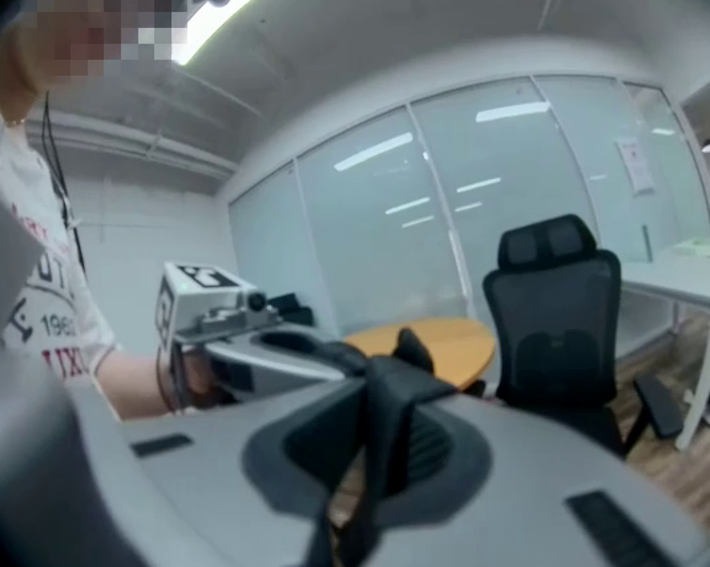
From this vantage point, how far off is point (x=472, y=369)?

0.54 m

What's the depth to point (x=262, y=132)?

1.77 m

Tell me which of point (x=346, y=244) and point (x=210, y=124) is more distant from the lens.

Point (x=210, y=124)

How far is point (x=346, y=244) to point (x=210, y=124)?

2.36 m

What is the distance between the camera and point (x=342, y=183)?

1.49 m

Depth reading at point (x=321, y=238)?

1.60 m

